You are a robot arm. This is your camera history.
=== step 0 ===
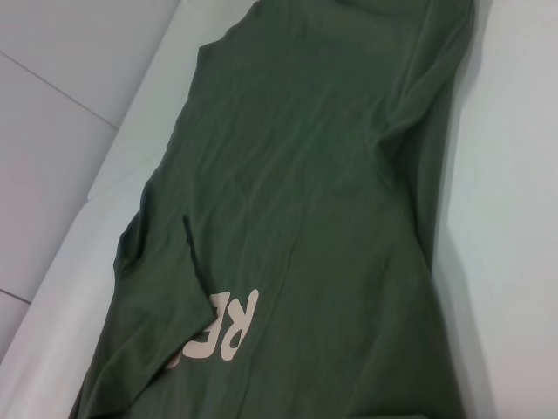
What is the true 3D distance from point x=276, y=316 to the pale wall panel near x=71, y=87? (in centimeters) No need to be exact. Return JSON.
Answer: {"estimate_cm": 88}
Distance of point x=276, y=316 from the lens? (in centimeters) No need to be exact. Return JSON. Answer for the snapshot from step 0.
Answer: {"estimate_cm": 34}
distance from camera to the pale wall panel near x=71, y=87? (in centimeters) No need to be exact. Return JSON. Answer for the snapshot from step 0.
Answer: {"estimate_cm": 105}
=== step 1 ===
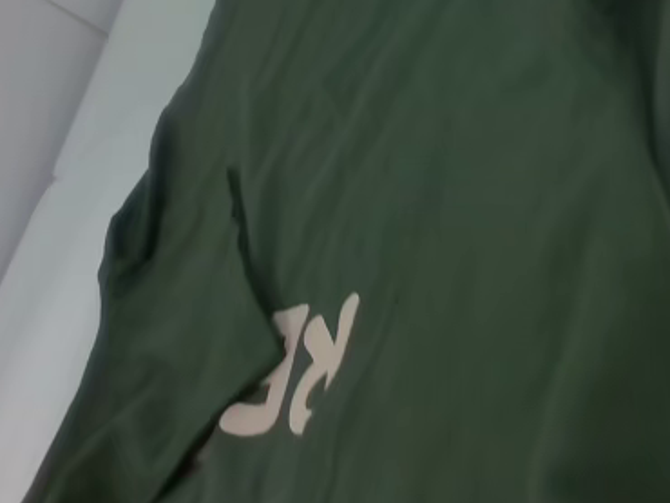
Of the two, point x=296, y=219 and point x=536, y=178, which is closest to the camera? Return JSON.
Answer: {"estimate": "point x=536, y=178"}
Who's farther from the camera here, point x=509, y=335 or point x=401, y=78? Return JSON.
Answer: {"estimate": "point x=401, y=78"}
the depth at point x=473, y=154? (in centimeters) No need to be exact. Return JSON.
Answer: {"estimate_cm": 36}
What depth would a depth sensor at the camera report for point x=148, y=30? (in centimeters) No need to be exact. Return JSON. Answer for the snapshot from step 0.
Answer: {"estimate_cm": 118}
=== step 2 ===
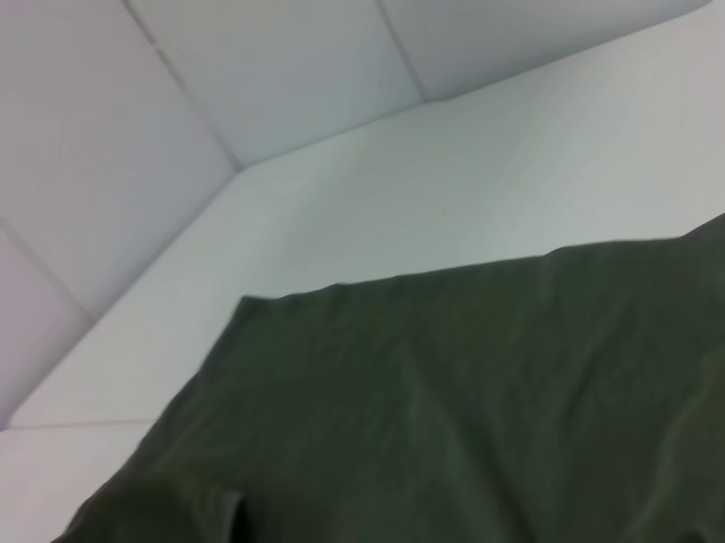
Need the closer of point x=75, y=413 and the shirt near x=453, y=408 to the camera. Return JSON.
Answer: {"estimate": "shirt near x=453, y=408"}
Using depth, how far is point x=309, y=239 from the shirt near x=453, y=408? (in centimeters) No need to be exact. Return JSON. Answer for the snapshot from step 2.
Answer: {"estimate_cm": 39}
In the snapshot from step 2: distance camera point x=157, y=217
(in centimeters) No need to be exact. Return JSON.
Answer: {"estimate_cm": 106}
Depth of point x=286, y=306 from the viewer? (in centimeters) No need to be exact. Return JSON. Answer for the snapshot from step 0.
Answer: {"estimate_cm": 34}
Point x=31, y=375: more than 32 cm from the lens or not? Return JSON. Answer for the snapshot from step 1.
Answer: {"estimate": true}
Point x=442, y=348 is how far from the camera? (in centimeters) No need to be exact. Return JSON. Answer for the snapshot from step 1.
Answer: {"estimate_cm": 32}
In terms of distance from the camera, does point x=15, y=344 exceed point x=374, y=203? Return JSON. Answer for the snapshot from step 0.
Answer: {"estimate": true}
